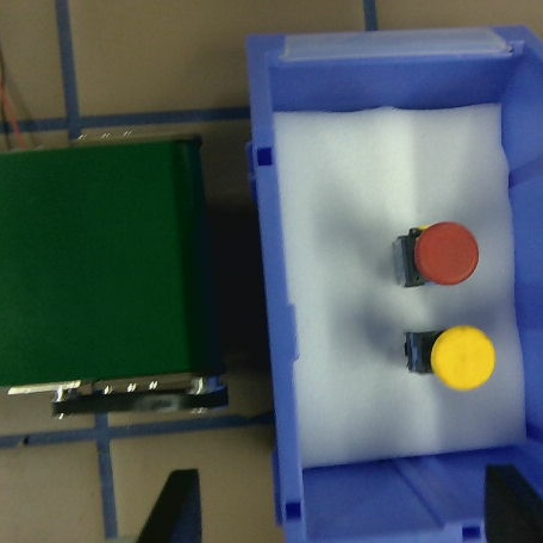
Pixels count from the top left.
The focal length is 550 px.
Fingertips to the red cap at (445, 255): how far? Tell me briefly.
Looks like 0.195 metres.

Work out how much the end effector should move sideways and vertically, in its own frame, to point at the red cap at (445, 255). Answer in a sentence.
The gripper should go 0.074 metres right and 0.061 metres up.

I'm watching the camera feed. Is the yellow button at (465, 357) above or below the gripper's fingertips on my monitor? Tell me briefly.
The yellow button at (465, 357) appears above the gripper's fingertips in the camera image.

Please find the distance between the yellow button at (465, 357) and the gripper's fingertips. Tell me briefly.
0.186 metres in a straight line.

